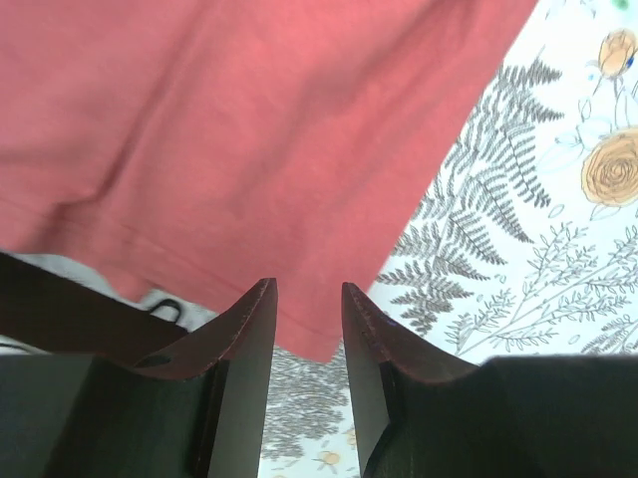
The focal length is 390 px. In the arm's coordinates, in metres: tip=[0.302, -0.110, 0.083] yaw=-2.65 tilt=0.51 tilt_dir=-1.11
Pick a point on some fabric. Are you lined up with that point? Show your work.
Fabric: at (197, 148)
Spot straight below the gripper: (307, 234)
Gap right in the image ≈ -0.053 m
Gap up in the image ≈ 0.044 m
Image right, in the arm's axes = (cos(yaw), sin(yaw)) = (cos(-2.65), sin(-2.65)) = (-0.882, -0.472)
Image up, in the arm's axes = (-sin(yaw), cos(yaw)) = (0.472, -0.882)
Move = gap right × image right + gap up × image up = -0.053 × (-0.882, -0.472) + 0.044 × (0.472, -0.882) = (0.068, -0.014) m
Target = tip + move = (0.302, -0.110) + (0.068, -0.014) = (0.370, -0.124) m
Length of the move = √(0.068² + (-0.014)²) = 0.069 m
Lined up (within 0.02 m)? 0.069 ≥ 0.02, so no
